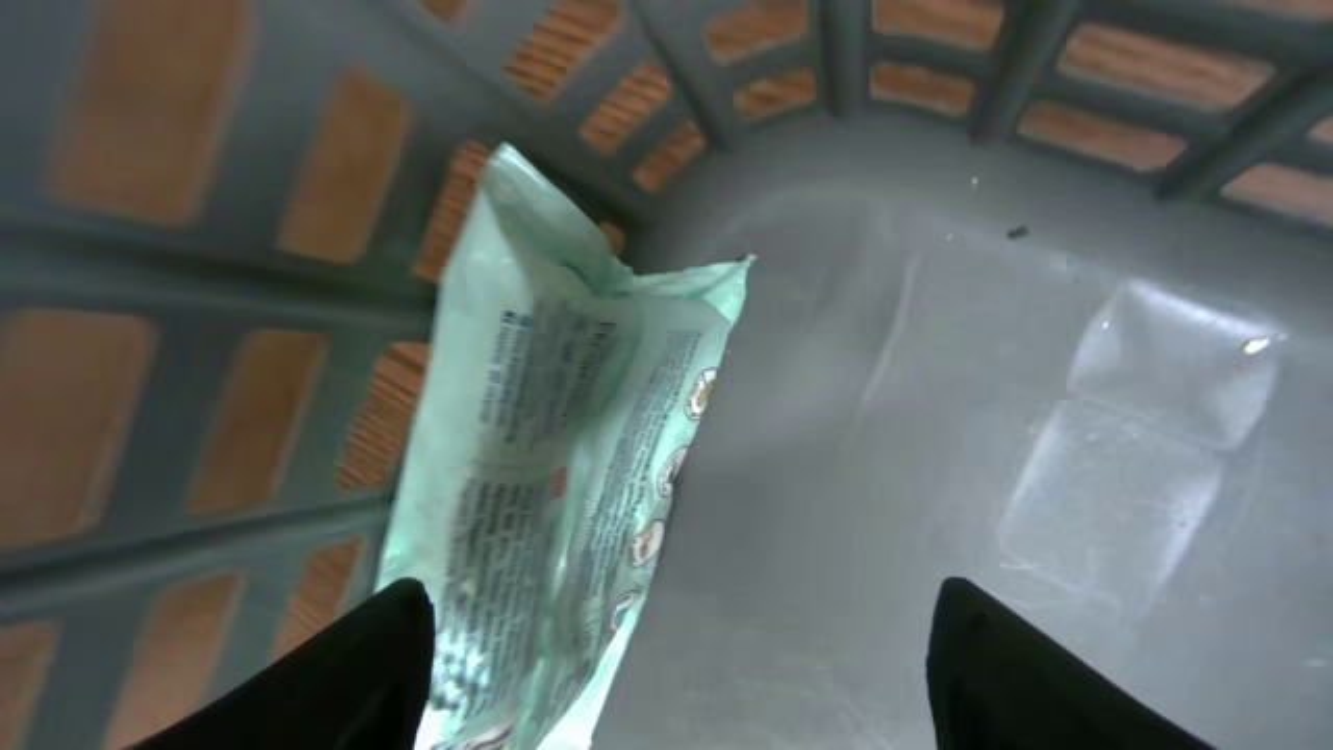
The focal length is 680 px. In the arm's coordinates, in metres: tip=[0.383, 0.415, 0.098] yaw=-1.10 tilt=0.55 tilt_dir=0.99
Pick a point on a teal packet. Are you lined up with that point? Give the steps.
Teal packet: pixel (580, 344)
Where the gripper would land: (751, 522)
Gap right in the picture ≈ -0.017 m
Gap up in the picture ≈ 0.039 m
Picture right, in the arm's axes = (cos(yaw), sin(yaw)) = (cos(-1.10), sin(-1.10)) = (0.454, -0.891)
Picture up, in the arm's axes = (-sin(yaw), cos(yaw)) = (0.891, 0.454)
Move = gap right × picture right + gap up × picture up = -0.017 × (0.454, -0.891) + 0.039 × (0.891, 0.454) = (0.027, 0.033) m
New position = tip + move = (0.383, 0.415) + (0.027, 0.033) = (0.410, 0.448) m
Length of the move = √(0.027² + 0.033²) = 0.043 m
Lined up (within 0.02 m)? 0.043 ≥ 0.02, so no
